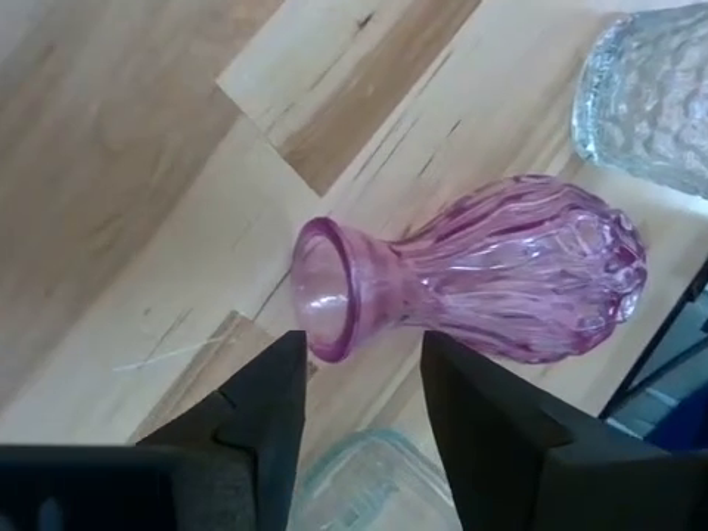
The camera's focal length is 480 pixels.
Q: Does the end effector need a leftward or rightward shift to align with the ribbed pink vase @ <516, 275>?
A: Right.
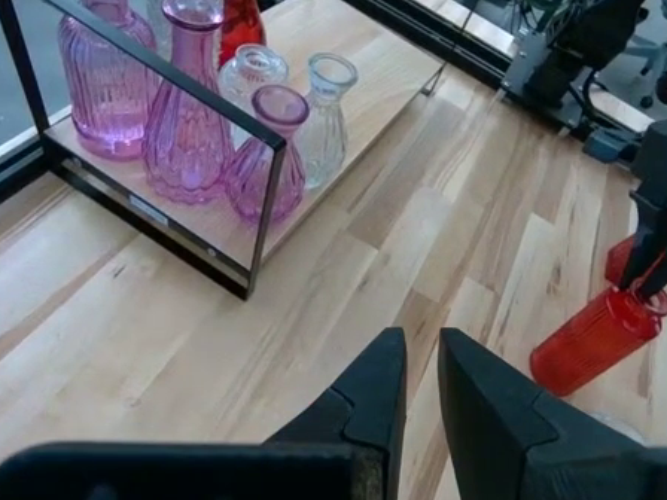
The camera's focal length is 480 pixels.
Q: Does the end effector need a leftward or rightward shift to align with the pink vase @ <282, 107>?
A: Left.
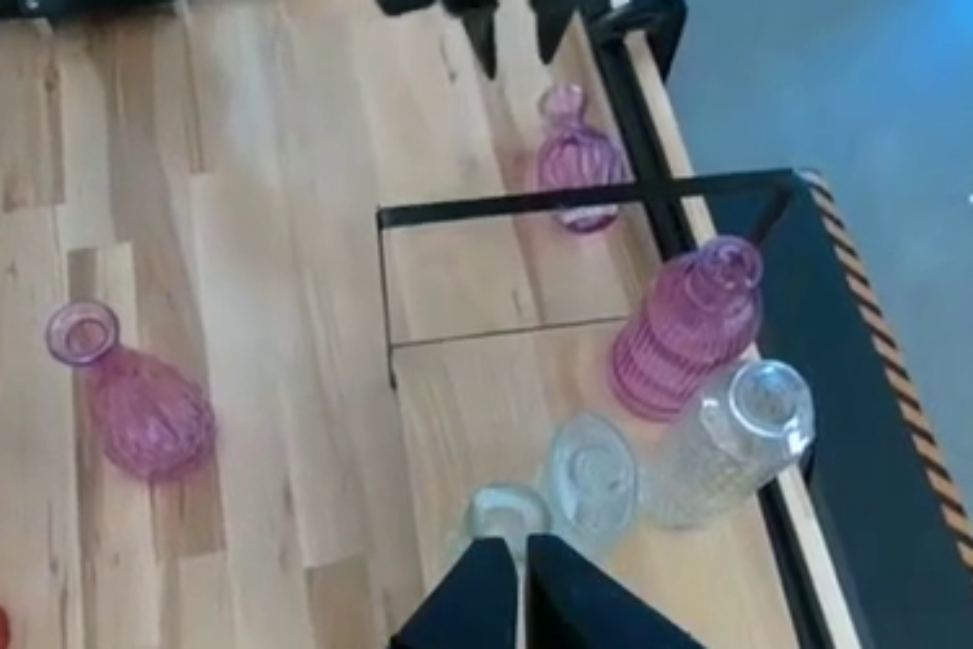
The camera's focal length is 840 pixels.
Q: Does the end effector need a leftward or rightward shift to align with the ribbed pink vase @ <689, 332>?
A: Right.
